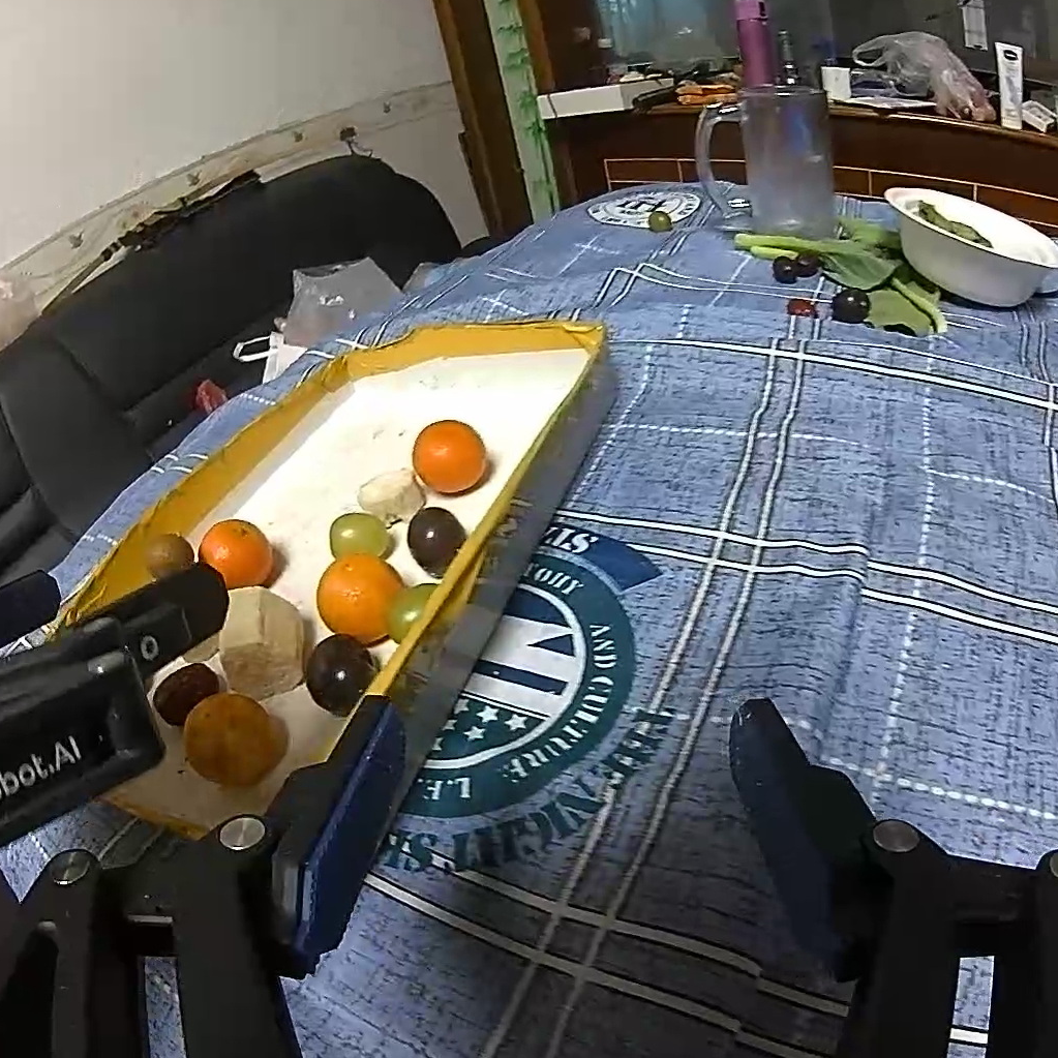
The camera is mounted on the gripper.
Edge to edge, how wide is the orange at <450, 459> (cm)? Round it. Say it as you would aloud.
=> Three centimetres.
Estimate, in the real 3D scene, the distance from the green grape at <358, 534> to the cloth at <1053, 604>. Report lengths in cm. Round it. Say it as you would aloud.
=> Twenty-nine centimetres.
